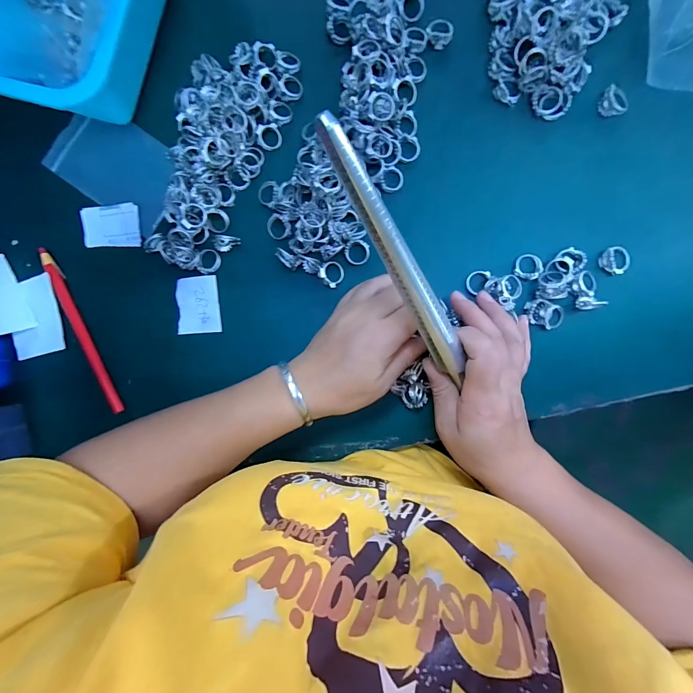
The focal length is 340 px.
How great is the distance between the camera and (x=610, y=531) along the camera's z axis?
0.252 m

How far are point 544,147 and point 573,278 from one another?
0.396ft

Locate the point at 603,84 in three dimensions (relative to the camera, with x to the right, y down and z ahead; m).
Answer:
(0.221, -0.226, 0.295)

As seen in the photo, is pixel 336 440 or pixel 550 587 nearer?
pixel 550 587

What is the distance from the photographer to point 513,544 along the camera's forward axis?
0.191m

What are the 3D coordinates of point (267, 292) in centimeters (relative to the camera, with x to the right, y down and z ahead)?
(-7.3, -5.0, 31.7)

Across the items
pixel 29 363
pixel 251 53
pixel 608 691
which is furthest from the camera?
pixel 29 363

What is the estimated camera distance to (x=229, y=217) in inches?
12.33

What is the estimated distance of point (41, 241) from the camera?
12.70 inches

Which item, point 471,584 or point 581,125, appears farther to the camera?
point 581,125

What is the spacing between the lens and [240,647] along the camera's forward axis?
0.123m

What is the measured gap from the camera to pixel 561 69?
0.287 metres

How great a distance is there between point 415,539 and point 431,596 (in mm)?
33

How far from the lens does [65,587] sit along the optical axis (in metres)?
0.151

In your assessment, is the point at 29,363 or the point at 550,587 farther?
the point at 29,363

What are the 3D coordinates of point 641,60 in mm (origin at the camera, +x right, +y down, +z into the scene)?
(253, -246, 293)

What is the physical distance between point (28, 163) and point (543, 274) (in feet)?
1.571

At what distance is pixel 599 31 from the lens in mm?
295

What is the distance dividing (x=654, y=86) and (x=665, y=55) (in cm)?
2.7

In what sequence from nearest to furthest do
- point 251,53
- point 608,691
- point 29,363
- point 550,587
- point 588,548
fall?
point 608,691 → point 550,587 → point 588,548 → point 251,53 → point 29,363

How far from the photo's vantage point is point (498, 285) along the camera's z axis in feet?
0.957

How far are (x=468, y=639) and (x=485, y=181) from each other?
0.328m

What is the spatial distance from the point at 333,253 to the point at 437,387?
147 millimetres
